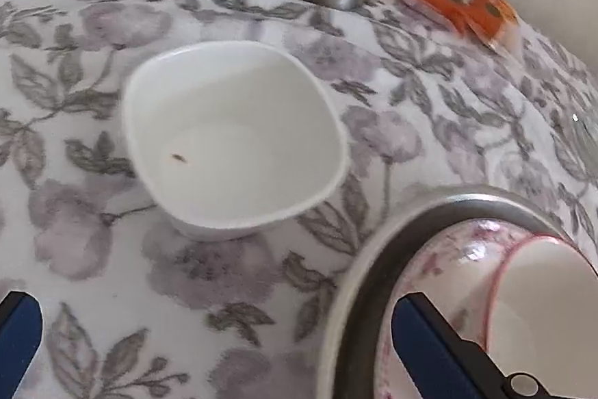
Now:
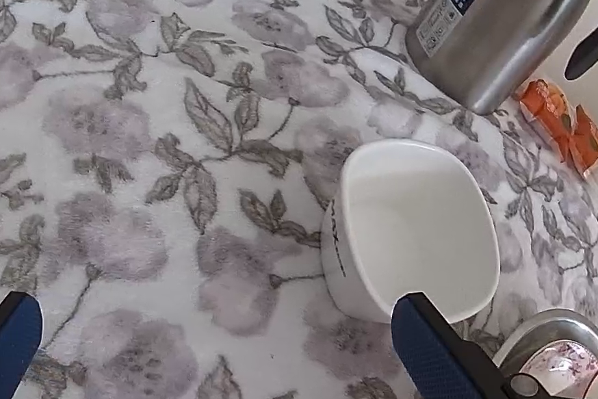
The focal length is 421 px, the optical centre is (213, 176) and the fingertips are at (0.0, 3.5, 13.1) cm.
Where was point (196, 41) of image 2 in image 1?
[19, 19]
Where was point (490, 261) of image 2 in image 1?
[329, 144]
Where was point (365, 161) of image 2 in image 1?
[153, 78]
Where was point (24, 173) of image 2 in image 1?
out of view
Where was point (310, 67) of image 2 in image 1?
[130, 9]
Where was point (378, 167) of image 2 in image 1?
[181, 80]
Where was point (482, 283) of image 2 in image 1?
[325, 171]
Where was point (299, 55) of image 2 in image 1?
[121, 2]
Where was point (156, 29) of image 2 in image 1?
out of view
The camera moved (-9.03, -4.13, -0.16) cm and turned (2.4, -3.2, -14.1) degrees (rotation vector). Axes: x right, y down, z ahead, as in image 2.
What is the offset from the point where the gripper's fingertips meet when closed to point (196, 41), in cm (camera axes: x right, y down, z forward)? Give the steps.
Match in image 1: (19, 19)
Lens distortion: too large to triangulate
Depth by eye ≈ 30.4 cm
Right of the camera ≈ -1.3 cm
Down from the camera ≈ -10.1 cm
Offset = (right, down, depth) - fingertips = (-1.3, -10.1, 30.4) - (0.0, 3.5, 13.1) = (-1.3, -13.6, 17.3) cm
Would the fingertips close on that exact spot? no
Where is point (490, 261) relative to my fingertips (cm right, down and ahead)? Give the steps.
Match in image 1: (329, 144)
Lens distortion: too large to triangulate
Depth by eye ≈ 20.9 cm
Right of the camera ≈ 16.6 cm
Down from the camera ≈ 5.0 cm
Offset = (right, down, depth) - fingertips = (16.6, 5.0, 20.9) - (0.0, 3.5, 13.1) = (16.6, 1.5, 7.8) cm
Would the fingertips close on that exact spot? no
